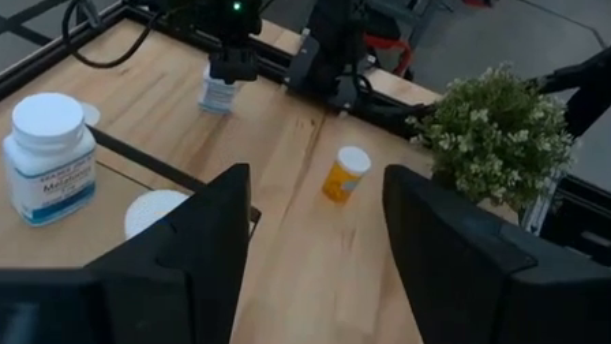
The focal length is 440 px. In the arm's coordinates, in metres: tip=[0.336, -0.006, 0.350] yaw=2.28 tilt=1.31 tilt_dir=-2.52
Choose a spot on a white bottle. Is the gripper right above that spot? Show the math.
White bottle: at (51, 141)
Spot straight below the gripper: below the picture
Error right in the picture ≈ -0.113 m
Error up in the picture ≈ 0.121 m
Picture right, in the arm's axes = (cos(yaw), sin(yaw)) = (cos(2.28), sin(2.28)) = (-0.651, 0.759)
Picture up, in the arm's axes = (-sin(yaw), cos(yaw)) = (-0.759, -0.651)
Move = error right × picture right + error up × picture up = -0.113 × (-0.651, 0.759) + 0.121 × (-0.759, -0.651) = (-0.018, -0.165) m
Goal = tip + move = (0.336, -0.006) + (-0.018, -0.165) = (0.318, -0.171) m
Distance to move = √((-0.018)² + (-0.165)²) = 0.166 m
Lined up (within 0.02 m)? 0.166 ≥ 0.02, so no
